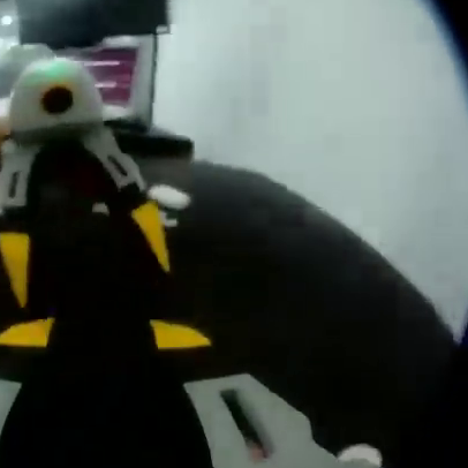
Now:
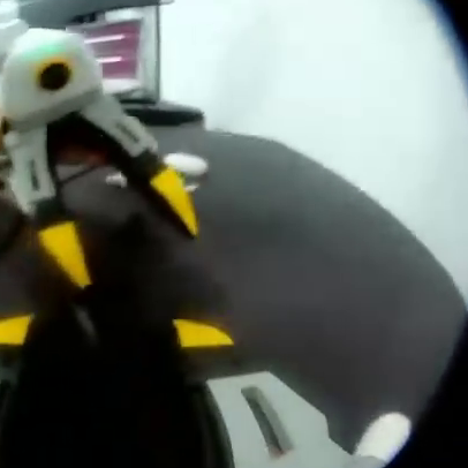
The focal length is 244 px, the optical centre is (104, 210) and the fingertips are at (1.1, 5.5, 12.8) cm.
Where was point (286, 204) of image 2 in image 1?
[262, 240]
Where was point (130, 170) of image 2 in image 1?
[115, 202]
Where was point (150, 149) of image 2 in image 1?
[136, 183]
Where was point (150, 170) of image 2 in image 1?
[133, 203]
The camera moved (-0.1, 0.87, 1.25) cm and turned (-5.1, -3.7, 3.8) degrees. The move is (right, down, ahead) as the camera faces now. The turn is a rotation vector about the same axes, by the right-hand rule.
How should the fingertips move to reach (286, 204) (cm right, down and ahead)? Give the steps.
Same point in image 1: (262, 240)
Lens distortion: too large to triangulate
Depth by eye ≈ 24.7 cm
Right of the camera ≈ 23.2 cm
Down from the camera ≈ -0.7 cm
Offset = (right, down, depth) − fingertips = (23.2, -0.7, 24.7) − (1.1, 5.5, 12.8) = (22.1, -6.2, 11.9) cm
Would the fingertips close on that exact spot? no
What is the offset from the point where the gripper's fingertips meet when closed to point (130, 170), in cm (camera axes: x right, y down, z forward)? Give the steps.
Same point in image 1: (115, 202)
Lens distortion: too large to triangulate
Depth by eye ≈ 17.3 cm
Right of the camera = (x − centre x) × depth ÷ focal length = (130 − 104) × 17.3 ÷ 244 = 1.8 cm
Down from the camera = (y − centre y) × depth ÷ focal length = (170 − 210) × 17.3 ÷ 244 = -2.8 cm
Offset = (right, down, depth) − fingertips = (1.8, -2.8, 17.3) − (1.1, 5.5, 12.8) = (0.7, -8.3, 4.5) cm
Would the fingertips close on that exact spot? no
